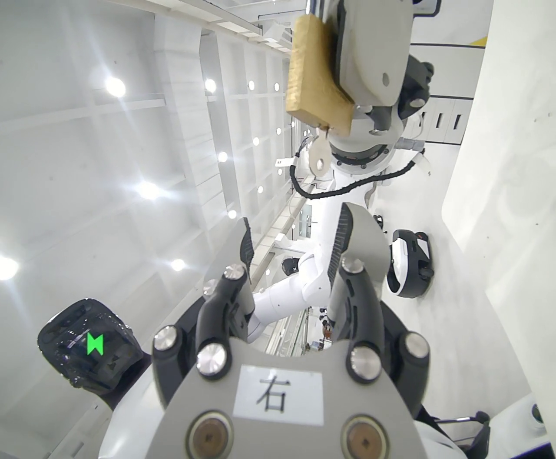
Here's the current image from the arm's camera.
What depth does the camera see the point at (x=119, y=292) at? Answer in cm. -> roughly 445 centimetres
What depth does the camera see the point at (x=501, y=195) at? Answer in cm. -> roughly 31 centimetres
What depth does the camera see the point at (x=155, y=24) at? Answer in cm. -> roughly 412 centimetres
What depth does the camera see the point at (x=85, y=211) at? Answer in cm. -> roughly 375 centimetres
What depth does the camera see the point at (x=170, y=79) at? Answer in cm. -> roughly 447 centimetres
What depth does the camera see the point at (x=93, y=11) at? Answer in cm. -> roughly 319 centimetres
